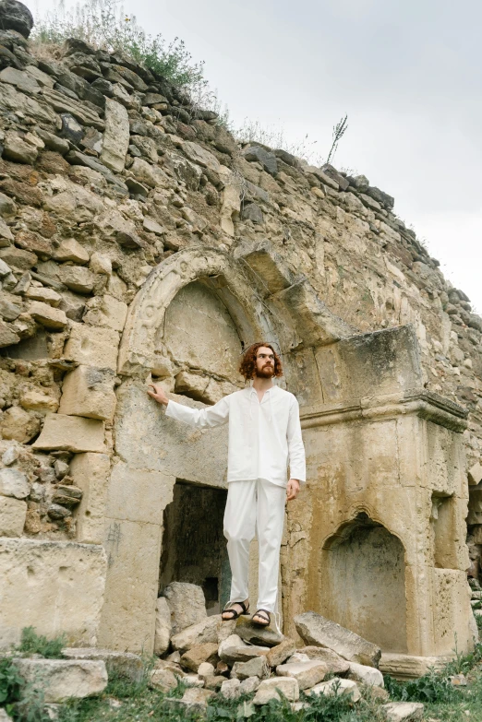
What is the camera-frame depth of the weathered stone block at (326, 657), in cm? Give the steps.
Edge pixels: (305, 646), (345, 673)
Actual size across the line of sight ≈ 26.7 cm
Size in the image = √((345 - 305)² + (673 - 646)²) = 48 px
Focal length ≈ 650 px
Distance from the camera = focal length · actual size / size in the image = 650 · 26.7 / 48 = 361.6 cm
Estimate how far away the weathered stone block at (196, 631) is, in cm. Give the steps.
Edge pixels: (170, 640), (219, 627)
Actual size across the line of sight ≈ 29.6 cm
Size in the image = √((219 - 170)² + (640 - 627)²) = 51 px
Distance from the camera = focal length · actual size / size in the image = 650 · 29.6 / 51 = 377.3 cm
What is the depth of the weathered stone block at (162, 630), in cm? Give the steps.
Edge pixels: (163, 596), (160, 656)
Actual size across the line of sight ≈ 36.1 cm
Size in the image = √((163 - 160)² + (656 - 596)²) = 60 px
Distance from the camera = focal length · actual size / size in the image = 650 · 36.1 / 60 = 391.1 cm
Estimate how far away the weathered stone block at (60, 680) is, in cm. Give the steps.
Edge pixels: (20, 674), (108, 676)
Actual size across the line of sight ≈ 33.3 cm
Size in the image = √((108 - 20)² + (676 - 674)²) = 88 px
Distance from the camera = focal length · actual size / size in the image = 650 · 33.3 / 88 = 246.0 cm
